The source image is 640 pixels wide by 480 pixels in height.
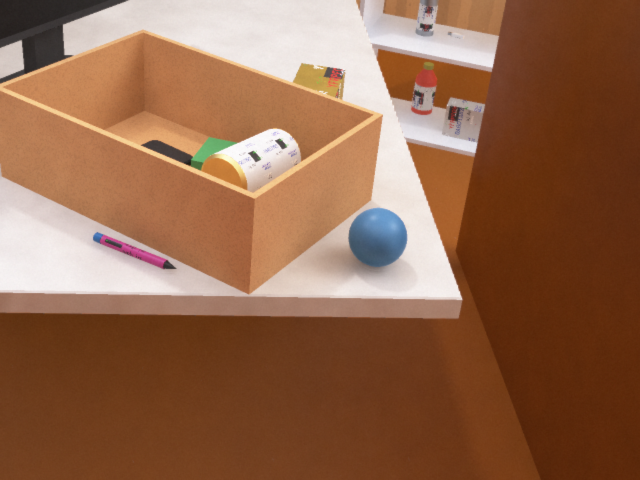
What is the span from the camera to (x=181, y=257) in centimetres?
104.8

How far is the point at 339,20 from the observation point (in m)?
1.73

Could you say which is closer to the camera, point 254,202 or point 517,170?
point 254,202

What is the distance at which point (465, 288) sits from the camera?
2.17 meters

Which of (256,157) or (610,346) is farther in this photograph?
(610,346)

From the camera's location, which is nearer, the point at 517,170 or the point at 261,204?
the point at 261,204

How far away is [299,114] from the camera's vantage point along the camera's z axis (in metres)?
1.20

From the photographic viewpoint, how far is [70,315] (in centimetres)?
196.4

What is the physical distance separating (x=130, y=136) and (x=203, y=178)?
1.125ft

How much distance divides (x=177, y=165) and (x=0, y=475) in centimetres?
86.3

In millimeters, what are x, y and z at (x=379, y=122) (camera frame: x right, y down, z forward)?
(71, -141, 1136)

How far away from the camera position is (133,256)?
1.05 m

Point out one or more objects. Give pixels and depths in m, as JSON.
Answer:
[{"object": "marker", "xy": [132, 251], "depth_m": 1.045}, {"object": "can", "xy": [255, 160], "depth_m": 1.086}]

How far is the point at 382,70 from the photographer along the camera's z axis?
3189mm

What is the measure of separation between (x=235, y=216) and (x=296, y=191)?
0.267 feet

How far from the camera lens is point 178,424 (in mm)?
1731

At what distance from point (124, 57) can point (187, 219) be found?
35.9cm

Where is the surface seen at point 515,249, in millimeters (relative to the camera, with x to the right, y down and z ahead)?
(384, 19, 1861)
